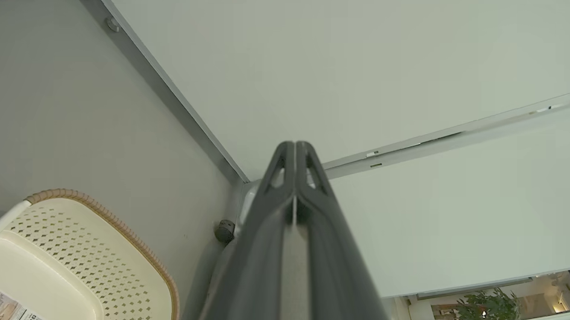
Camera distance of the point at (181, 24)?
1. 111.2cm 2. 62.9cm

2

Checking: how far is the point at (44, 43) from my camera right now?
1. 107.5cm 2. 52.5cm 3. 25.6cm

2

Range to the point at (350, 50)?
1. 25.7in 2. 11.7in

1

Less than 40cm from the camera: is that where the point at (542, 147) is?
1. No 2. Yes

1

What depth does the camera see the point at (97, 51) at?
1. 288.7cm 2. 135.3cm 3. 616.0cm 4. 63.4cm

4

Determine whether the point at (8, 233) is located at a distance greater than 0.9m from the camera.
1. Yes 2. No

2

